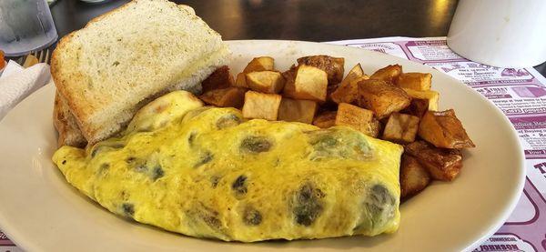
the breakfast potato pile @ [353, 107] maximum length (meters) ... 0.17
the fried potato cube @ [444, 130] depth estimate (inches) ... 15
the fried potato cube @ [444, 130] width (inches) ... 1
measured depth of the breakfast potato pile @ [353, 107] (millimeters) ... 404
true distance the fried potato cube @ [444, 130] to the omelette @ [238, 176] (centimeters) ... 13
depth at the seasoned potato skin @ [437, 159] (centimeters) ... 39
